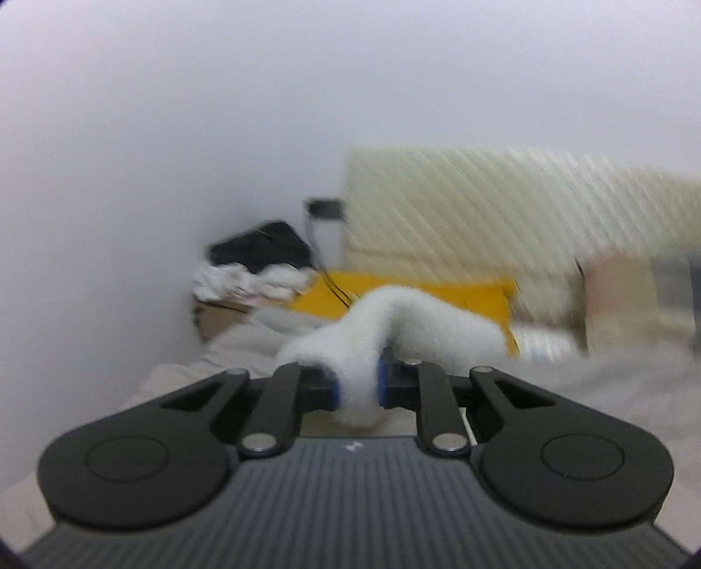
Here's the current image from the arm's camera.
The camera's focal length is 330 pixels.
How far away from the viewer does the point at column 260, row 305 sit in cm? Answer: 100.0
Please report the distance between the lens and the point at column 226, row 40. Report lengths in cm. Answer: 100.1
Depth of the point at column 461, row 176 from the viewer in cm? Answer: 95.6
